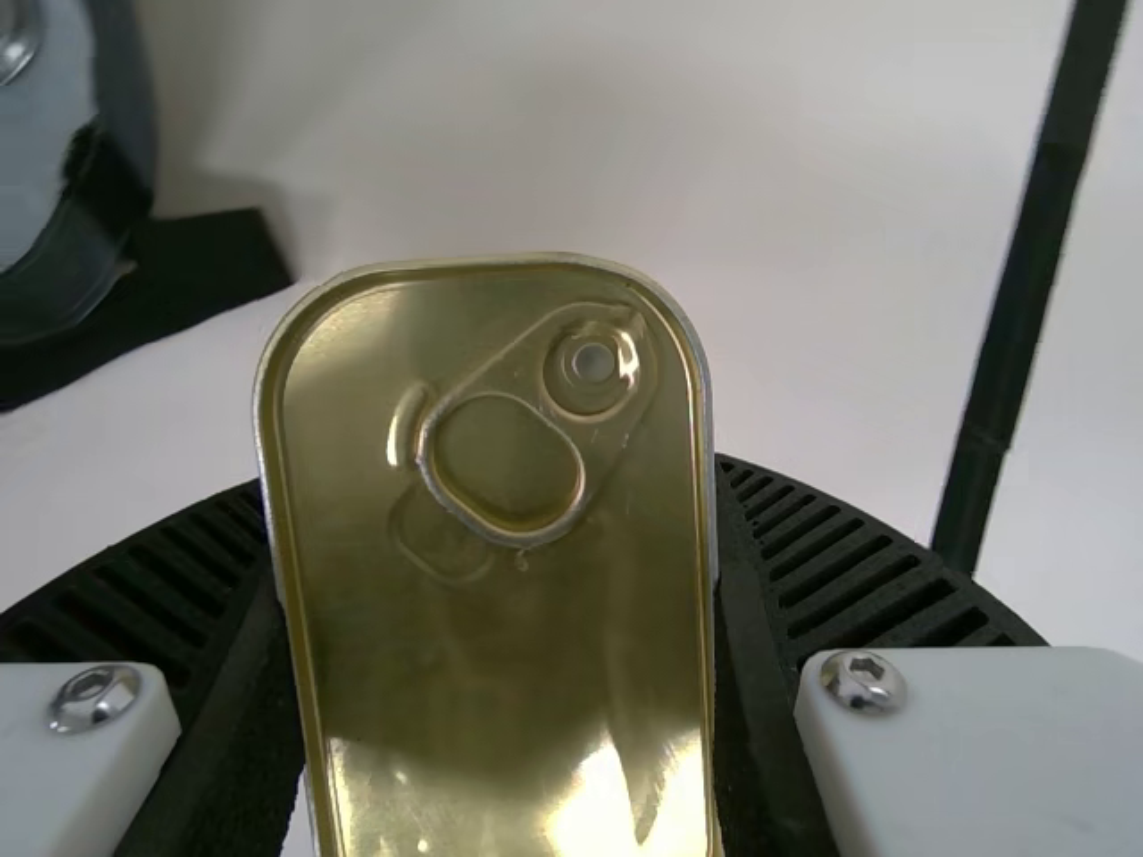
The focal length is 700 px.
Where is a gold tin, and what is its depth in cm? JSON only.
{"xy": [486, 456], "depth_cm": 8.5}
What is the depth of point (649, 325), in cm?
8.4
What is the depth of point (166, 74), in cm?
23.3
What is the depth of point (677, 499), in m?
0.086
